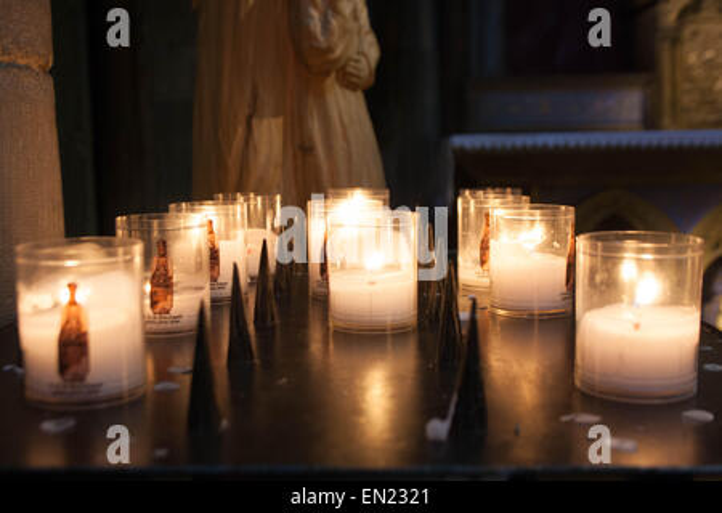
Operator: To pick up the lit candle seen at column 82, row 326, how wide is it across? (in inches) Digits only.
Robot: 2.4
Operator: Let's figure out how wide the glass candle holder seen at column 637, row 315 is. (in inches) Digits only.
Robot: 2.5
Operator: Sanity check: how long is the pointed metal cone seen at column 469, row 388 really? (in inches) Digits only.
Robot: 2.5
